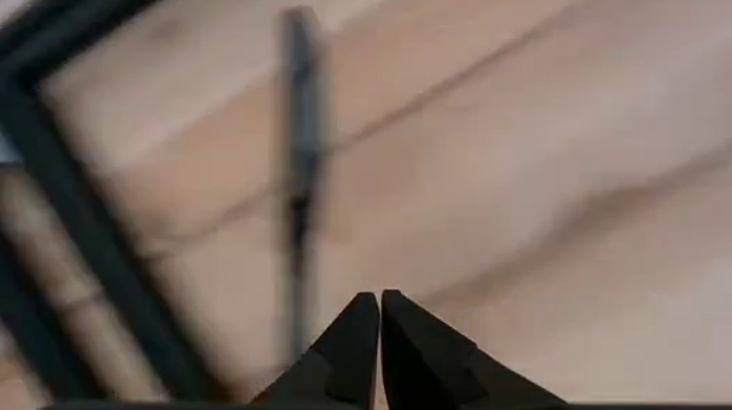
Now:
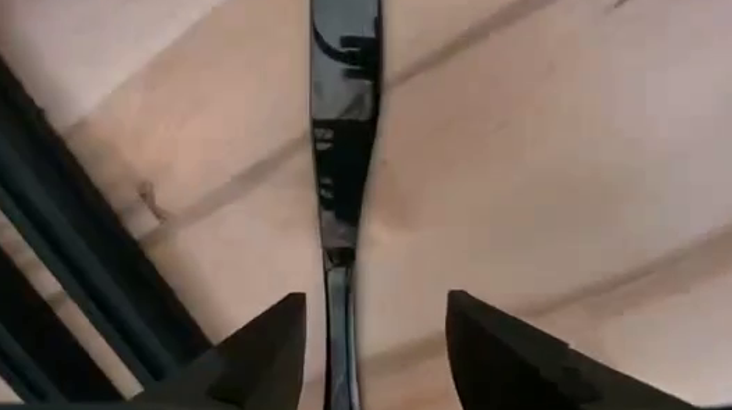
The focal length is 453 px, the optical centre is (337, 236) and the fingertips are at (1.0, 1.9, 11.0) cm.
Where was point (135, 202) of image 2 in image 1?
[149, 229]
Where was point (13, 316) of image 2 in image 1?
[44, 320]
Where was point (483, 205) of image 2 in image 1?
[392, 228]
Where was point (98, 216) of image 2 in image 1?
[121, 239]
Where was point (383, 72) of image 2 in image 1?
[326, 142]
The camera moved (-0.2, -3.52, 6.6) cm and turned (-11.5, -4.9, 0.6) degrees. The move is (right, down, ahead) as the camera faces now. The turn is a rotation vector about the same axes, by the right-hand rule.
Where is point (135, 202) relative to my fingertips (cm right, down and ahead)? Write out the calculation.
Same point in image 1: (149, 229)
Lens distortion: small
Corrected for the turn = (149, 229) rotated by (11.5, 4.9, -0.6) degrees = (189, 140)
Shift in y = 140 - 202 = -62 px
Pixels from centre = 140 - 236 = -96 px
Depth = (focal length · move down - pixels from centre · move ahead) / shift = (453 · (-3.52) - (-96) · 6.6) / (-62) = (-1594.56 - (-633.6)) / (-62) = -960.96 / (-62) = 15.5 cm
Right of the camera = (x - centre x) · depth / focal length = (135 - 337) · 15.5 / 453 = -6.9 cm
Down from the camera = (y - centre y) · depth / focal length = (202 - 236) · 15.5 / 453 = -1.2 cm
Offset = (right, down, depth) - fingertips = (-6.9, -1.2, 15.5) - (1.0, 1.9, 11.0) = (-7.9, -3.1, 4.5) cm
If I closed now, would that point be between the fingertips? no
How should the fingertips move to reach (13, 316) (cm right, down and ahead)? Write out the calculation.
Same point in image 1: (44, 320)
Lens distortion: small
Corrected for the turn = (44, 320) rotated by (11.5, 4.9, -0.6) degrees = (101, 229)
Shift in x = 101 - 13 = 88 px
Pixels from centre = 101 - 337 = -236 px
Depth = (focal length · move right - pixels from centre · move ahead) / shift = (453 · (-0.2) - (-236) · 6.6) / 88 = (-90.6 - (-1557.6)) / 88 = 1467 / 88 = 16.7 cm
Right of the camera ≈ -12.1 cm
Down from the camera ≈ 3.0 cm
Offset = (right, down, depth) - fingertips = (-12.1, 3.0, 16.7) - (1.0, 1.9, 11.0) = (-13.1, 1.1, 5.7) cm
If I closed now, would that point be between the fingertips? no
